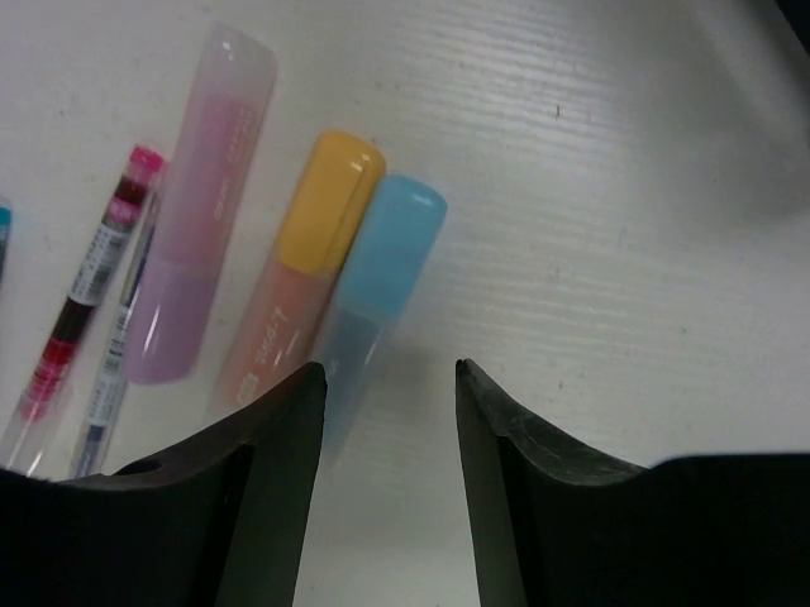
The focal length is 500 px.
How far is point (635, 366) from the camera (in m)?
0.175
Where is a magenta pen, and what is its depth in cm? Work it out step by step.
Position in the image: (234, 79)
Edge pixels: (149, 383), (245, 36)
Apparent size = sqrt((245 - 149)**2 + (383 - 36)**2) = 360 px
True size ~ 12.2 cm
Distance from the camera = focal length * true size / apparent size = 500 * 12.2 / 360 = 16.9 cm
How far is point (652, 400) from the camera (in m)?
0.178
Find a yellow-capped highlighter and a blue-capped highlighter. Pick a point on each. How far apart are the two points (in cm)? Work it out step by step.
Yellow-capped highlighter: pixel (344, 170), depth ~ 15.4 cm
Blue-capped highlighter: pixel (395, 239), depth ~ 15.7 cm
Offset across the image ~ 2.6 cm
Depth offset = 15.7 - 15.4 = 0.3 cm
Distance = sqrt(offset across the image**2 + depth offset**2) = sqrt(2.6**2 + 0.3**2) = 2.6 cm
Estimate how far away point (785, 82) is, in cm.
15.4
